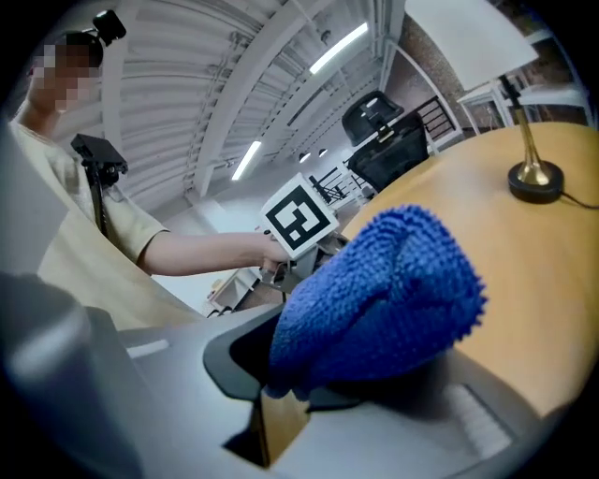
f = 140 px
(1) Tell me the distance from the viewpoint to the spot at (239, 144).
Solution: 293 centimetres
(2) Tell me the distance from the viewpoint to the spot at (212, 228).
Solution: 298 centimetres
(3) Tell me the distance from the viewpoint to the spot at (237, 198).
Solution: 383 centimetres
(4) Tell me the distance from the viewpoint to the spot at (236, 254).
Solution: 20 centimetres
